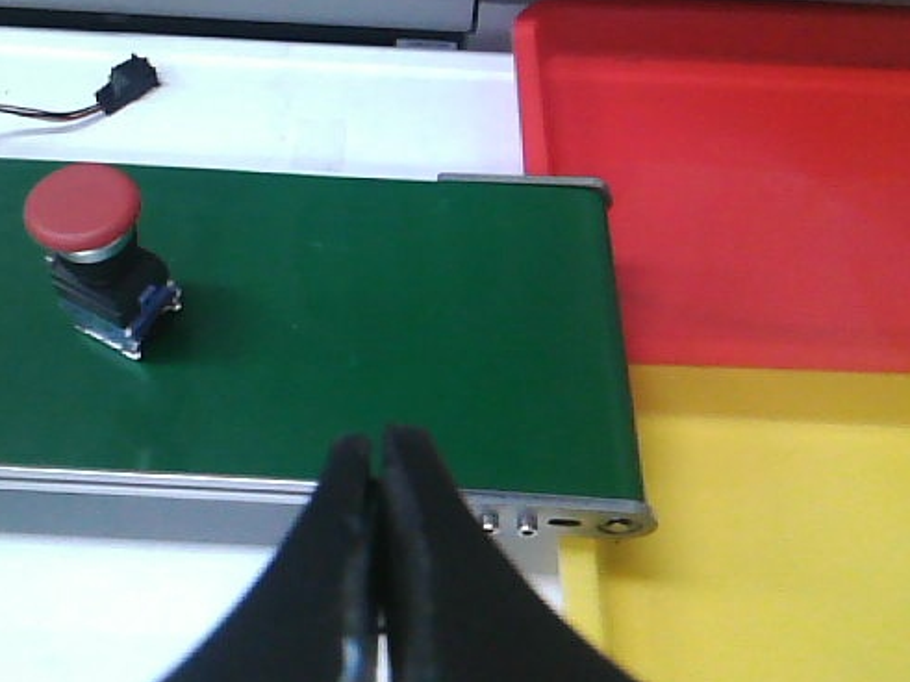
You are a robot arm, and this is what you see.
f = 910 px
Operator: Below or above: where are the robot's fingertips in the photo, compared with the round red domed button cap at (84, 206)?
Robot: Below.
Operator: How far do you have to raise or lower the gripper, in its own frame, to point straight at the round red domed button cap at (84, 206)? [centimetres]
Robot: 2.2 cm down.
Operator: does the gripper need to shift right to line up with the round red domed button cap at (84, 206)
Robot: No.
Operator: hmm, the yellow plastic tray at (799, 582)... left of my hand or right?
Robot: Right.
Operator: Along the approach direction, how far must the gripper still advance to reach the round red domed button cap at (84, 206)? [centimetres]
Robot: 19.7 cm.
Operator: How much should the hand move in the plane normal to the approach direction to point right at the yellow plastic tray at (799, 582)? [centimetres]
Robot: 17.0 cm right and 18.7 cm down.
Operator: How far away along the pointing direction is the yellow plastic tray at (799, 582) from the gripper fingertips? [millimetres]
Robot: 209 mm.
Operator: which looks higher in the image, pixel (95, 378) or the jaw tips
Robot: Pixel (95, 378).
